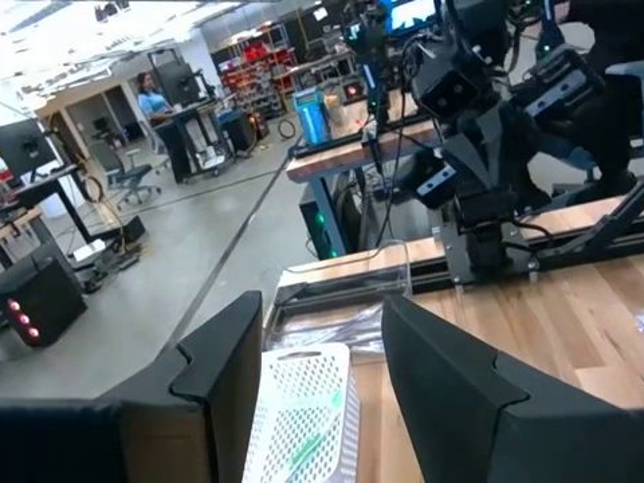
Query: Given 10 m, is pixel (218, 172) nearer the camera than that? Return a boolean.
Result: true
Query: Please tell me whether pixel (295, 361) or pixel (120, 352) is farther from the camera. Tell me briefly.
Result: The farther one is pixel (120, 352).
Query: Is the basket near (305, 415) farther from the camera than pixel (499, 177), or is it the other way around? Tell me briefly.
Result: It's the basket near (305, 415).
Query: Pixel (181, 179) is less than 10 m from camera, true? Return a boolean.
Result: true
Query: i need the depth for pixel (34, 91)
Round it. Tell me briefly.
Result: Pixel (34, 91) sits about 4.9 m away.
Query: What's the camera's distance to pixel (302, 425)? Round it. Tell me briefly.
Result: 0.6 m, roughly.
